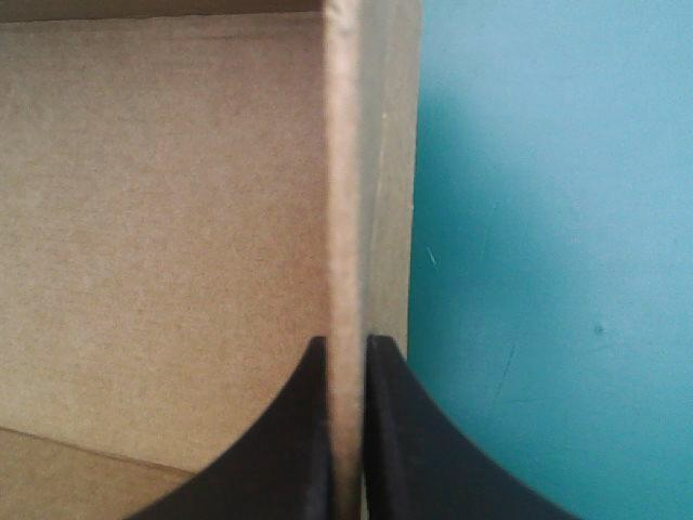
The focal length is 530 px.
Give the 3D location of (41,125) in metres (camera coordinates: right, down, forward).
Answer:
(-0.106, -0.038, 0.188)

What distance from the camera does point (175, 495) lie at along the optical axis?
6.3 centimetres

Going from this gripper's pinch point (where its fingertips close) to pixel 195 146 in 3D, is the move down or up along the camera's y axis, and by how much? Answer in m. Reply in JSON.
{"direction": "up", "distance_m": 0.061}

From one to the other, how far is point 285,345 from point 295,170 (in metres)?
0.060

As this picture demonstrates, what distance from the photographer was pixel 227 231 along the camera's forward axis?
181mm

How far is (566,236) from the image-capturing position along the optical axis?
22.8 centimetres

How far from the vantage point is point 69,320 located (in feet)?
0.648

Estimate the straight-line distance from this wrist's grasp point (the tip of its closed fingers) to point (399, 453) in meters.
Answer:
0.048

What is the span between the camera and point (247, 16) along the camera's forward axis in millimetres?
169

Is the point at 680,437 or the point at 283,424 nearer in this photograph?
the point at 283,424

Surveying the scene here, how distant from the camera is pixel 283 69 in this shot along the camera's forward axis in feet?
0.554

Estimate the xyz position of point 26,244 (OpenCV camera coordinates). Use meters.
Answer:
(-0.116, 0.003, 0.197)

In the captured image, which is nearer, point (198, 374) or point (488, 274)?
point (198, 374)

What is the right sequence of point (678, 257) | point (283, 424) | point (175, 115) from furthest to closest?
point (678, 257) > point (175, 115) > point (283, 424)

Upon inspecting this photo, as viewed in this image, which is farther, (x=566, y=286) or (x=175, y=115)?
(x=566, y=286)

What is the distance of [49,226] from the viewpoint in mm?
193

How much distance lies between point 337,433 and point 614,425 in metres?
0.184

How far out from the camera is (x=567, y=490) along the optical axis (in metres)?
0.235

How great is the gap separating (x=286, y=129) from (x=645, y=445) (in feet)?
0.645

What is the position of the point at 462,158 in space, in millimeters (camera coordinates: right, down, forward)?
(52, -34, 237)

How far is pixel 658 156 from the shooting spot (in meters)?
0.216

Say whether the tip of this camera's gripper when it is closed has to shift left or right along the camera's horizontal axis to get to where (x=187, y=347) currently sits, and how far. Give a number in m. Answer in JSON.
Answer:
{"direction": "left", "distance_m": 0.057}

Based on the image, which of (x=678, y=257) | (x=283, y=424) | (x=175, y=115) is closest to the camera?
(x=283, y=424)

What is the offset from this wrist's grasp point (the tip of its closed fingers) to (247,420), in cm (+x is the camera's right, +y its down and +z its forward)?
(-3.6, 3.5, 7.0)

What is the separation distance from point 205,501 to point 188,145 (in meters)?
0.137
